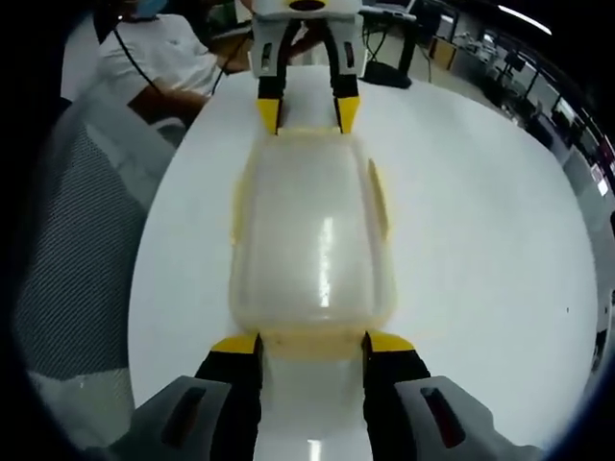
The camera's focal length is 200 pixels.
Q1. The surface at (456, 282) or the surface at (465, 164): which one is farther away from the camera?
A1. surface at (465, 164)

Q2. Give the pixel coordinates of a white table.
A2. (480, 240)

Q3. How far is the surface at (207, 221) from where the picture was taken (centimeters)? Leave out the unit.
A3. 15.9

